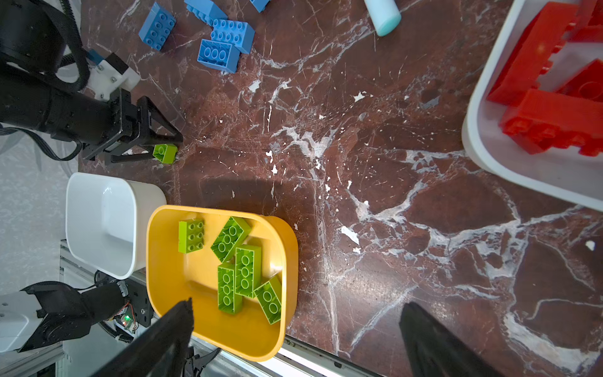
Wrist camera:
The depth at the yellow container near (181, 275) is 37.4 centimetres.
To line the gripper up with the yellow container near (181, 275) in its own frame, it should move 19.4 centimetres to the left and 20.7 centimetres down.
